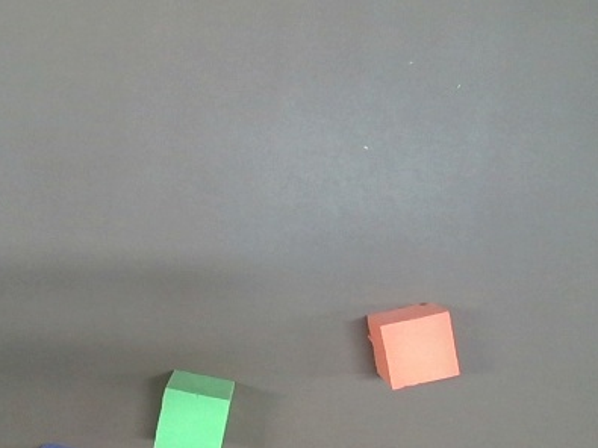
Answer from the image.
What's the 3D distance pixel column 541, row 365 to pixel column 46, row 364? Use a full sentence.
The actual distance between pixel column 541, row 365 and pixel column 46, row 364 is close to 48.4 centimeters.

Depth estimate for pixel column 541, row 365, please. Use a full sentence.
Seen from the camera, pixel column 541, row 365 lies at a depth of 57.9 centimeters.

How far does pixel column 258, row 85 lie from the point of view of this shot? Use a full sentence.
The z-distance from the camera to pixel column 258, row 85 is 55.1 centimeters.

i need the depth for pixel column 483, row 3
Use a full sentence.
The camera is separated from pixel column 483, row 3 by 56.4 centimeters.

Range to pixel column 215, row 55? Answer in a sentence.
The distance between the camera and pixel column 215, row 55 comes out to 54.7 centimeters.

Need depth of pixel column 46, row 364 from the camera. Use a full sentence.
The camera sees pixel column 46, row 364 at a depth of 54.2 centimeters.

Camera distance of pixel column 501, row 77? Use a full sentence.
The distance between the lens and pixel column 501, row 77 is 56.7 centimeters.

